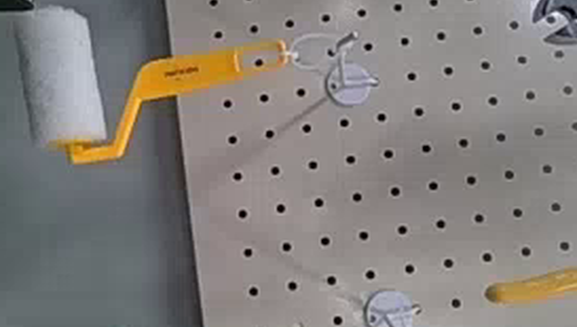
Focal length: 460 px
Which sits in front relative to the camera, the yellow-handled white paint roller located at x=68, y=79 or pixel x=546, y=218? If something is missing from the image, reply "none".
The yellow-handled white paint roller located at x=68, y=79
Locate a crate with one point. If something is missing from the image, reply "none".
none
